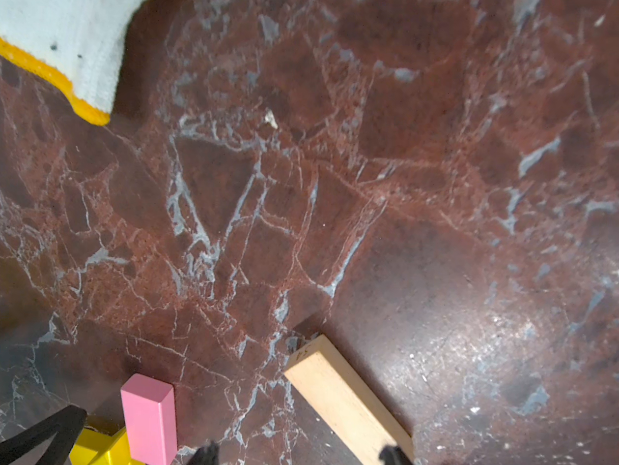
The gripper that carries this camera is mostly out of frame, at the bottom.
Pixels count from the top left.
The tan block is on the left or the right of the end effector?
Right.

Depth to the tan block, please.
Roughly 164 mm.

